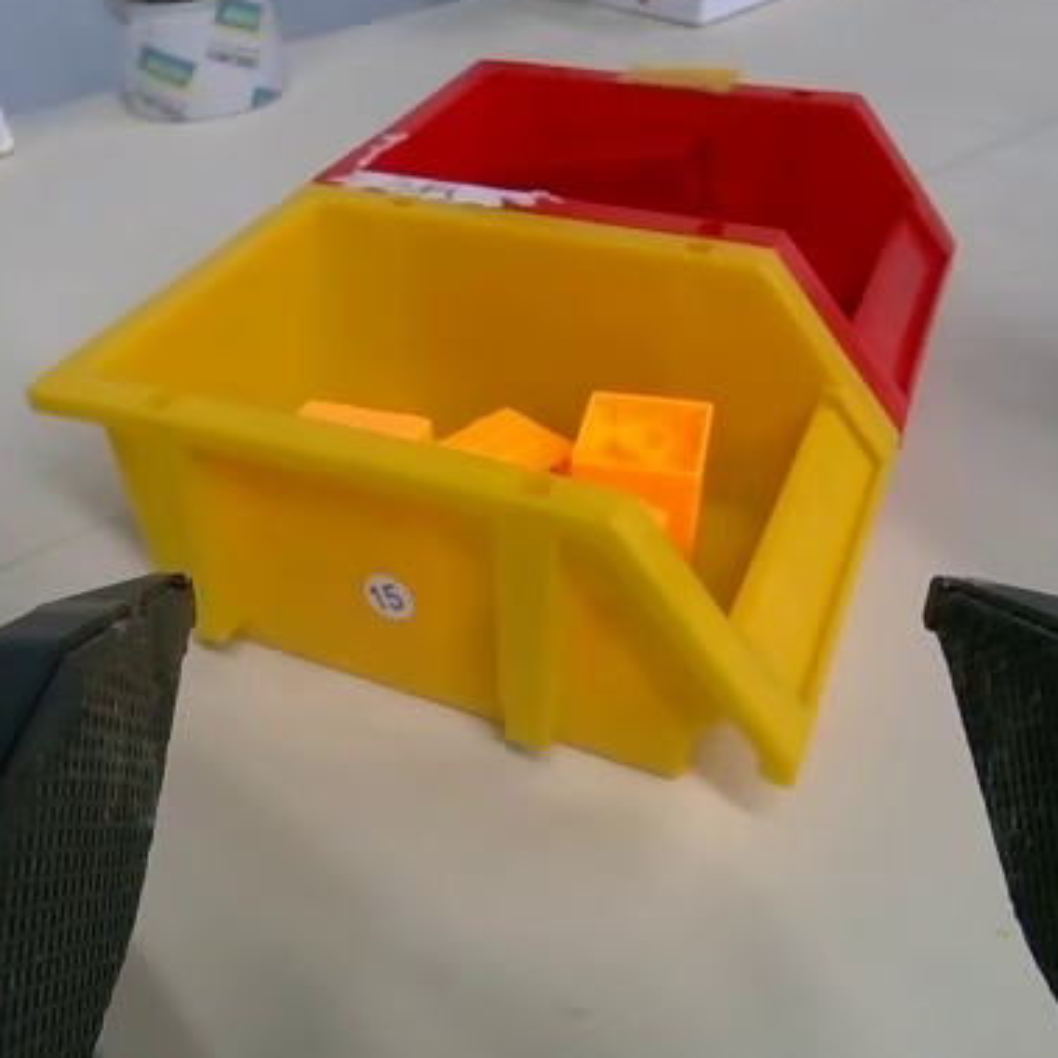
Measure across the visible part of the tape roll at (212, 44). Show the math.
Real size: about 8.6 cm
Opposite edges: (122, 55), (279, 36)
Size in pixels = sqrt((279 - 122)^2 + (55 - 36)^2) = 158 px
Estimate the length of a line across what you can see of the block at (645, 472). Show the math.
Real size: about 3.0 cm
Opposite edges: (573, 463), (701, 480)
Size in pixels = sqrt((701 - 573)^2 + (480 - 463)^2) = 129 px
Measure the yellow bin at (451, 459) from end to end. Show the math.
Real size: about 19.1 cm
Opposite edges: (43, 378), (864, 542)
Size in pixels = sqrt((864 - 43)^2 + (542 - 378)^2) = 837 px
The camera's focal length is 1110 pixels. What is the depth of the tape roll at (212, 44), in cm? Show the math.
Distance from the camera = focal length * real size / size in pixels = 1110 * 8.6 / 158 = 60.4 cm
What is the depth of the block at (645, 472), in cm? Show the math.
Distance from the camera = focal length * real size / size in pixels = 1110 * 3.0 / 129 = 25.8 cm
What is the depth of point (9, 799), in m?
0.065
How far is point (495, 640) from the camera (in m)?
0.236
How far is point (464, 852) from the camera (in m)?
0.228
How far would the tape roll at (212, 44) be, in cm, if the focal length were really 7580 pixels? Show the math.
Distance from the camera = focal length * real size / size in pixels = 7580 * 8.6 / 158 = 412.6 cm
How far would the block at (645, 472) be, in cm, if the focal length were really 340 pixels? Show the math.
Distance from the camera = focal length * real size / size in pixels = 340 * 3.0 / 129 = 7.9 cm
